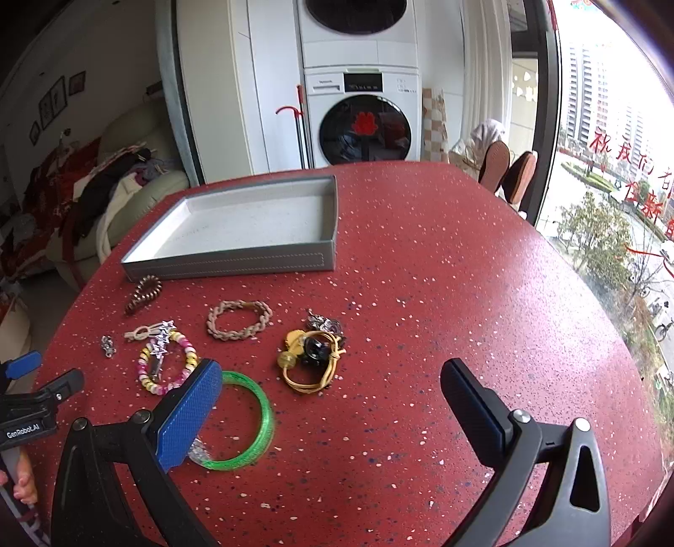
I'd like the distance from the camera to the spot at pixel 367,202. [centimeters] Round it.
39

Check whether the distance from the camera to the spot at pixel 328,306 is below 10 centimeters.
No

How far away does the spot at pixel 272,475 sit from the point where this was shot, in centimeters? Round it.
13

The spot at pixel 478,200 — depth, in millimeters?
390

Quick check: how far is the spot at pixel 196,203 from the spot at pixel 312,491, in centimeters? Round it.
48

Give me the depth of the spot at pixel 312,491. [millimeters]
120

